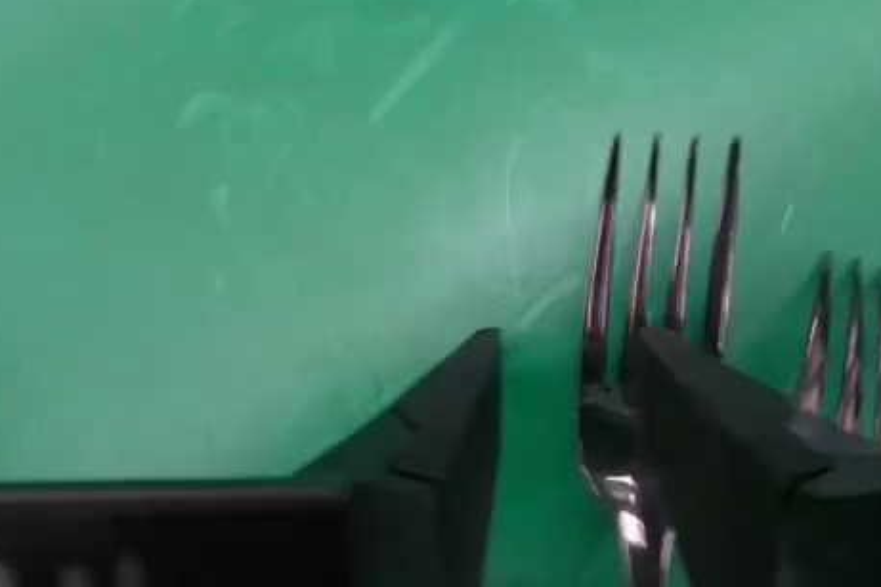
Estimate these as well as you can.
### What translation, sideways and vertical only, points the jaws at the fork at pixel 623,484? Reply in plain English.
9 millimeters to the right and 20 millimeters down to line up with the fork at pixel 623,484.

